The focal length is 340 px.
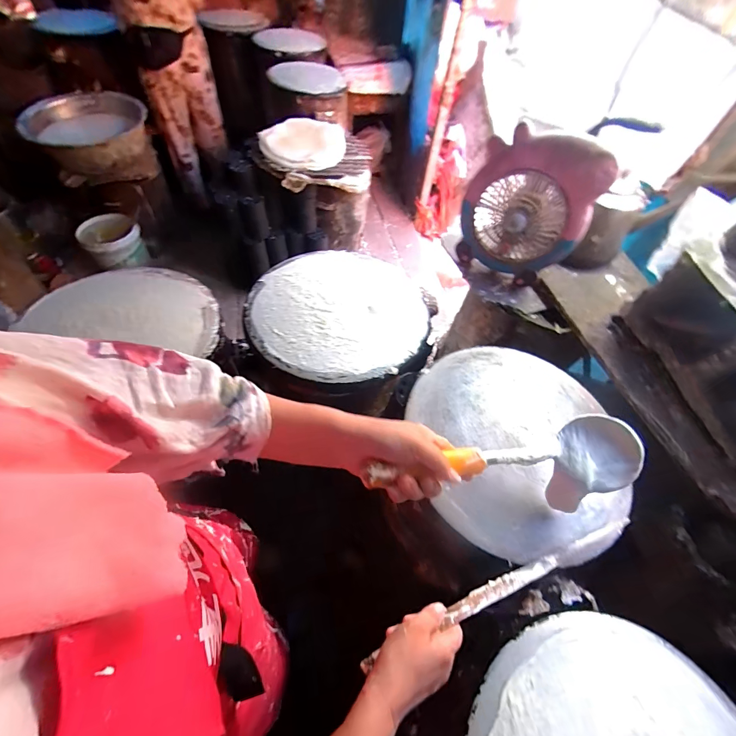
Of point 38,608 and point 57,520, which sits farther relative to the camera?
point 57,520

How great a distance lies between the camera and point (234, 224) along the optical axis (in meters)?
1.655

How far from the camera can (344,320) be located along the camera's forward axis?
69.7 centimetres

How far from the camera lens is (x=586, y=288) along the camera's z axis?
2.716 ft

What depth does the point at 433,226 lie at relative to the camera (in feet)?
7.762

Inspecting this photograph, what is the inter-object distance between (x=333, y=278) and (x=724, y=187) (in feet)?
3.011

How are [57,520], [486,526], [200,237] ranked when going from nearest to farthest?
[57,520]
[486,526]
[200,237]

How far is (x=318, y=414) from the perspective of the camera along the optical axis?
34.0cm

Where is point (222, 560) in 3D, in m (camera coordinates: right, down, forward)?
(-0.182, 0.241, 0.432)

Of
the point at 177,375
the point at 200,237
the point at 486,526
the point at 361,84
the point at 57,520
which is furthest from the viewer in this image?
the point at 361,84

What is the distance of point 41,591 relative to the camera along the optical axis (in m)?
0.158

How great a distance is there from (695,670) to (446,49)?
2559 mm

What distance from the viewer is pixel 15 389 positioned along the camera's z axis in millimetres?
222

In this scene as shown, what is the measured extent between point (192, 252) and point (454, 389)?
1.783 metres

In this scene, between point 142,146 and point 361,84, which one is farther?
point 361,84

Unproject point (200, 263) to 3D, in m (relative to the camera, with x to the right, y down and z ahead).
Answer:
(-0.919, -0.572, 1.893)

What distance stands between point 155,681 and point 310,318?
0.568 meters

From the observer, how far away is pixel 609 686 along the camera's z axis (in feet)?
1.366

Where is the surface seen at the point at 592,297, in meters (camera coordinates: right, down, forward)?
(0.533, -0.167, 0.819)

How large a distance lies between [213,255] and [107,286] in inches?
47.37

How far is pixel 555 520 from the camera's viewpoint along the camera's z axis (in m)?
0.508

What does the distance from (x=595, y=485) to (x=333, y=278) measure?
0.599 m
